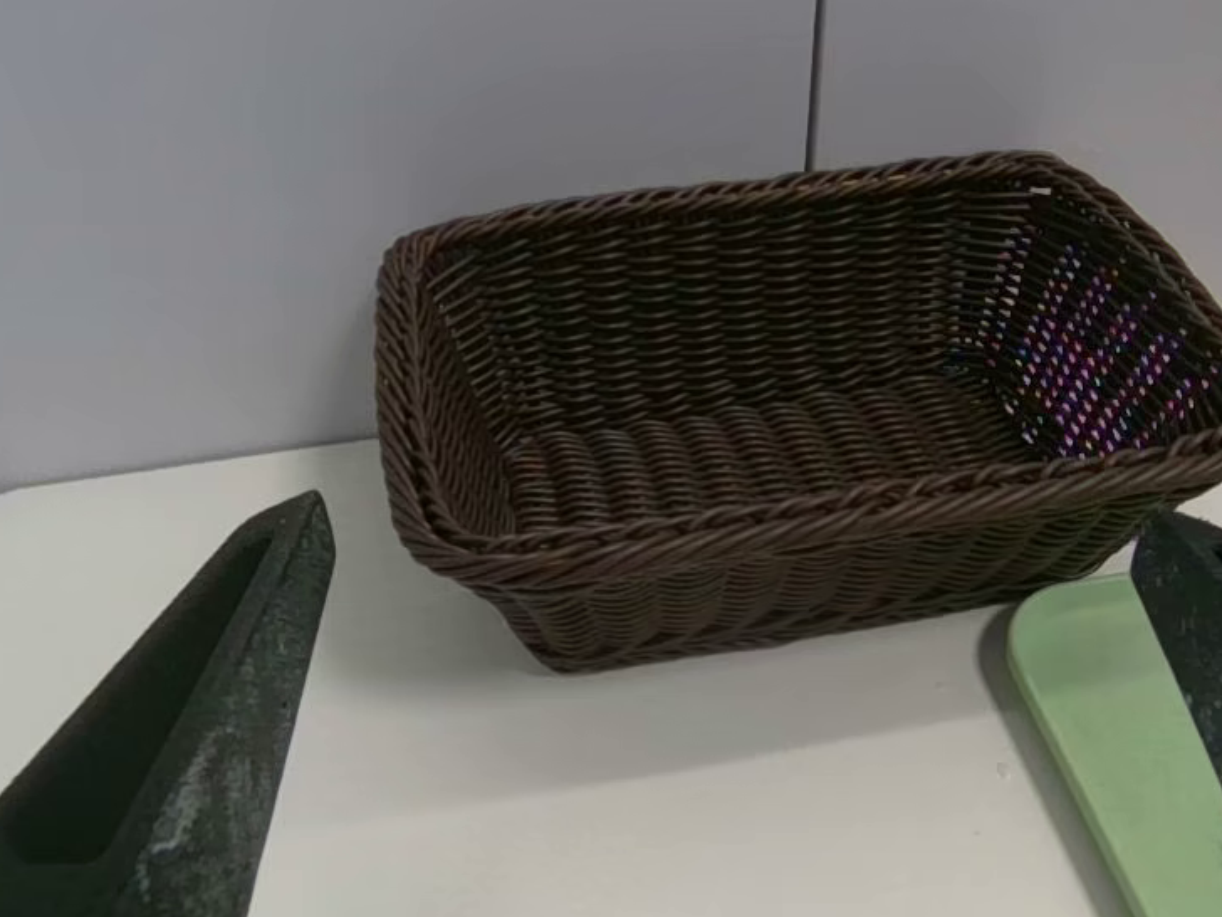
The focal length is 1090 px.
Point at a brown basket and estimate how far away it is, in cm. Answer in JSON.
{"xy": [814, 576], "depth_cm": 37.2}
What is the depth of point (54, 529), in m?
0.483
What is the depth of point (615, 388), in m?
0.490
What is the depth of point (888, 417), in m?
0.492
